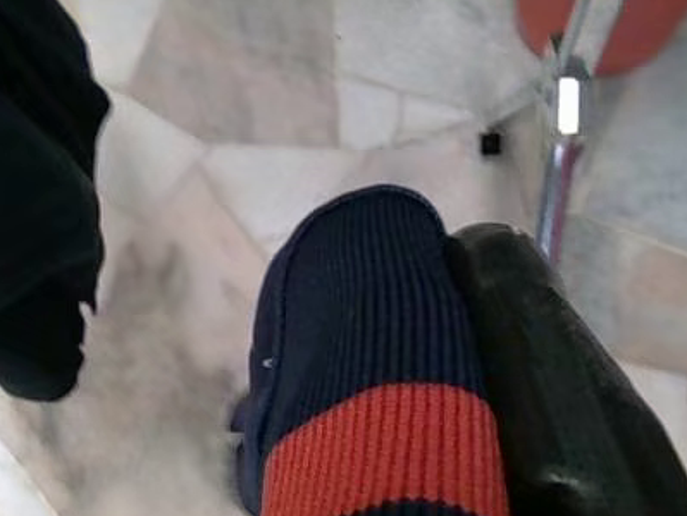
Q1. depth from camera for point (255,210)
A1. around 0.831 m

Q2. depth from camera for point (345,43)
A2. around 0.917 m

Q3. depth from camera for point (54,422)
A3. around 0.745 m

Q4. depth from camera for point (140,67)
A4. around 0.927 m

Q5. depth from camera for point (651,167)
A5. around 0.828 m

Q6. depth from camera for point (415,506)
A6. around 0.081 m

